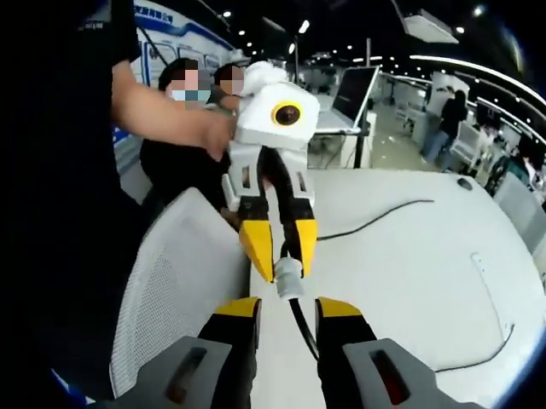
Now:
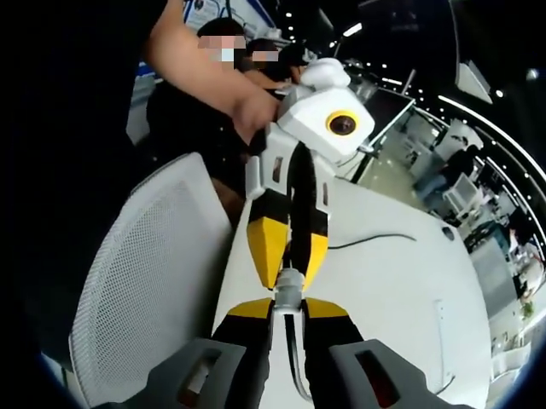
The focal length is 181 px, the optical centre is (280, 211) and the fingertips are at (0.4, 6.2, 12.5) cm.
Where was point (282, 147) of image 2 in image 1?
[246, 157]
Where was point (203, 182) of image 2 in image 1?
[206, 211]
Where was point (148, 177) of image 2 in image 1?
[154, 222]
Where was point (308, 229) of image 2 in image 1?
[292, 218]
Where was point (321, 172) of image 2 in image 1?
[292, 164]
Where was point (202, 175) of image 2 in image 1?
[203, 204]
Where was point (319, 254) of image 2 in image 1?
[308, 236]
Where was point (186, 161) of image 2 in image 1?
[184, 198]
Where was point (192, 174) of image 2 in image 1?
[193, 207]
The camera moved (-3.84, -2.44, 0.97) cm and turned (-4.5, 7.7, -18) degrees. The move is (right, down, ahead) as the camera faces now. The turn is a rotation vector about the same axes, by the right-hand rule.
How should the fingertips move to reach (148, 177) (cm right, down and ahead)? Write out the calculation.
Same point in image 1: (154, 222)
Lens distortion: noticeable, but triangulation still works here
Corrected for the turn = (154, 222) rotated by (4.5, -7.7, 18) degrees = (119, 160)
Shift in x = 119 − 148 = -29 px
Pixels from centre = 119 − 280 = -161 px
Depth = (focal length × move right − pixels from centre × move ahead) ÷ shift = (181 × (-3.84) − (-161) × 0.97) ÷ (-29) = (-695.04 − (-156.17)) ÷ (-29) = -538.87 ÷ (-29) = 18.6 cm
Right of the camera ≈ -17.3 cm
Down from the camera ≈ -4.4 cm
Offset = (right, down, depth) − fingertips = (-17.3, -4.4, 18.6) − (0.4, 6.2, 12.5) = (-17.7, -10.6, 6.1) cm
Is that point where the fingertips would close? no
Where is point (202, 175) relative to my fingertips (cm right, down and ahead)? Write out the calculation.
Same point in image 1: (203, 204)
Lens distortion: small
Corrected for the turn = (203, 204) rotated by (4.5, -7.7, 18) degrees = (181, 159)
Shift in x = 181 − 202 = -21 px
Pixels from centre = 181 − 280 = -99 px
Depth = (focal length × move right − pixels from centre × move ahead) ÷ shift = (181 × (-3.84) − (-99) × 0.97) ÷ (-21) = (-695.04 − (-96.03)) ÷ (-21) = -599.01 ÷ (-21) = 28.5 cm
Right of the camera ≈ -13.4 cm
Down from the camera ≈ -6.2 cm
Offset = (right, down, depth) − fingertips = (-13.4, -6.2, 28.5) − (0.4, 6.2, 12.5) = (-13.8, -12.4, 16.0) cm
Is that point where the fingertips would close? no
